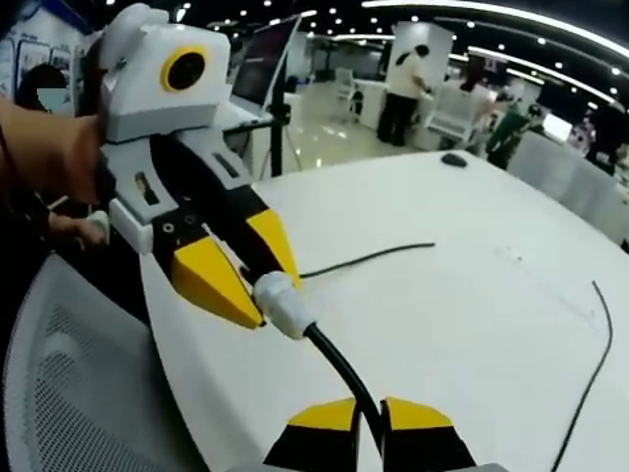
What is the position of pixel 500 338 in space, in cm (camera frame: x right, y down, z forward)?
(24.8, 13.6, 29.7)

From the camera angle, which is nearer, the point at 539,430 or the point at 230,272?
the point at 230,272

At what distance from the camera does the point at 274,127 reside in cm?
73.4

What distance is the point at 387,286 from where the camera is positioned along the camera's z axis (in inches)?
14.90

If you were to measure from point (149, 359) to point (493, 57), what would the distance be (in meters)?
3.979

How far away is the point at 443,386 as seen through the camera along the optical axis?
9.79 inches

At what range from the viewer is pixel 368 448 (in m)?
0.199

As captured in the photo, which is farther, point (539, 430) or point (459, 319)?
point (459, 319)

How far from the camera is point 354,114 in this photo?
4.182m

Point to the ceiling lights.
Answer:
[567, 25]

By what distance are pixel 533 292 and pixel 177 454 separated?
0.567 meters

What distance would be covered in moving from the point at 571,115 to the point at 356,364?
3584mm

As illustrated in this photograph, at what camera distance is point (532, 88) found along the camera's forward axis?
12.221ft

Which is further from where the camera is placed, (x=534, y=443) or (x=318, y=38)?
(x=318, y=38)

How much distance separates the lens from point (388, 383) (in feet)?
0.849

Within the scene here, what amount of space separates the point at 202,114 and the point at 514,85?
247.87 inches

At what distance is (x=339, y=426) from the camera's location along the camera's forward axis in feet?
0.238

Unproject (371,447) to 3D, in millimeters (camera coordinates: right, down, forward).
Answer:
(45, 195, 200)
